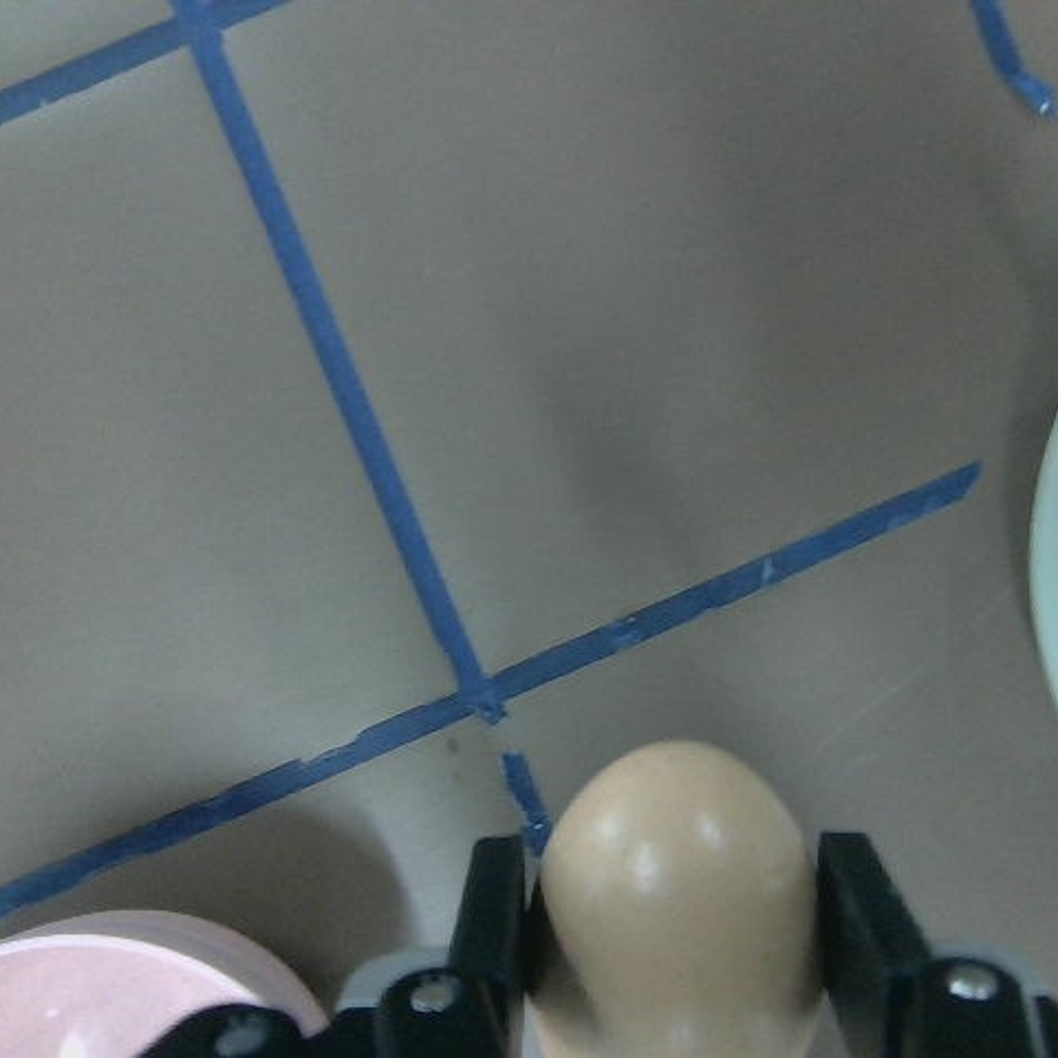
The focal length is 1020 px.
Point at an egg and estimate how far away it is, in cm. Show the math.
Pixel: (679, 893)
Edges: (536, 900), (816, 900)
Size in the image = 816 - 536 = 280 px
Physical size ≈ 4.1 cm
Distance from the camera = focal length × physical size / size in the image = 1020 × 4.1 / 280 = 14.9 cm
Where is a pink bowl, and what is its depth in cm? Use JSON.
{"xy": [91, 986], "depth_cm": 32.1}
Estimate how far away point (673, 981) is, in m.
0.14
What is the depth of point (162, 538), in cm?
33.4
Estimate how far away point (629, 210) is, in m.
0.34
